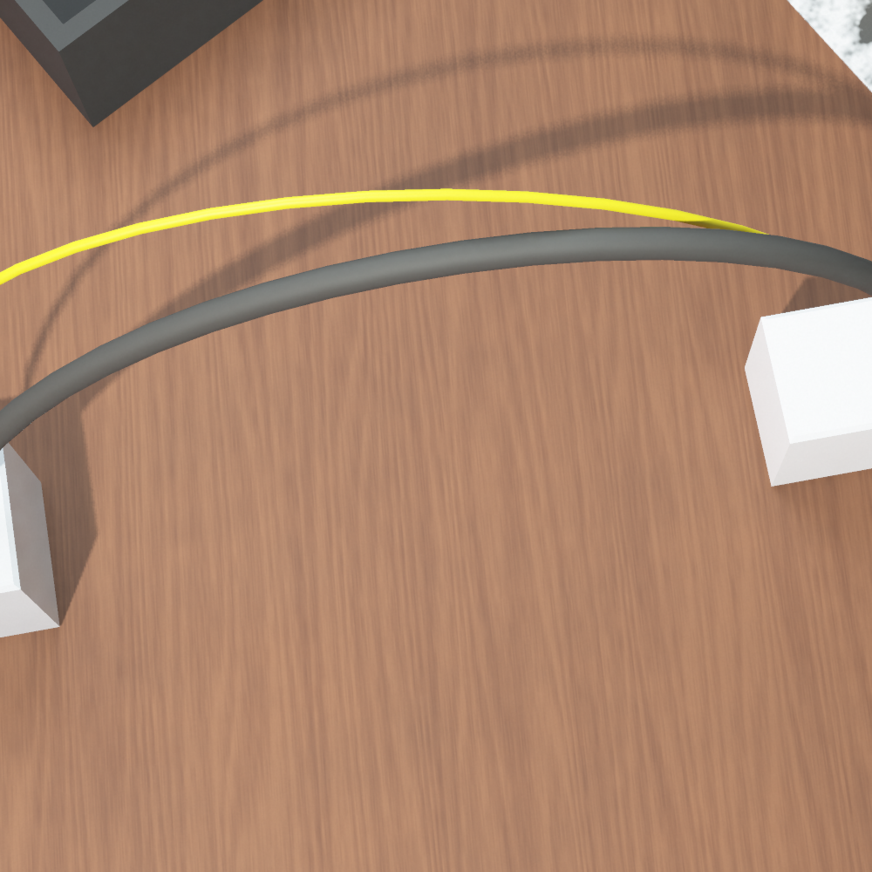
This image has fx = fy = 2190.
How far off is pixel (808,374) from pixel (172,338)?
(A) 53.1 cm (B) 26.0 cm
B
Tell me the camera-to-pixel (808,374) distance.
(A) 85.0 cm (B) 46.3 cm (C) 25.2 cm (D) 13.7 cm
A
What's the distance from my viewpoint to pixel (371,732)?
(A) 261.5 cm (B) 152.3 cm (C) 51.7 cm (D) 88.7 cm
D
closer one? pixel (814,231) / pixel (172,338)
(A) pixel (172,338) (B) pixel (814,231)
A
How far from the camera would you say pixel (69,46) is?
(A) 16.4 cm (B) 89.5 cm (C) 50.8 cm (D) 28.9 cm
B
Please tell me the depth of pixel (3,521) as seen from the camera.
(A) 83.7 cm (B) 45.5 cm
A
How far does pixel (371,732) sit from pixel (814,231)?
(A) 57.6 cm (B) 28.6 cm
B
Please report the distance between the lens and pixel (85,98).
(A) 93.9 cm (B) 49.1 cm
A
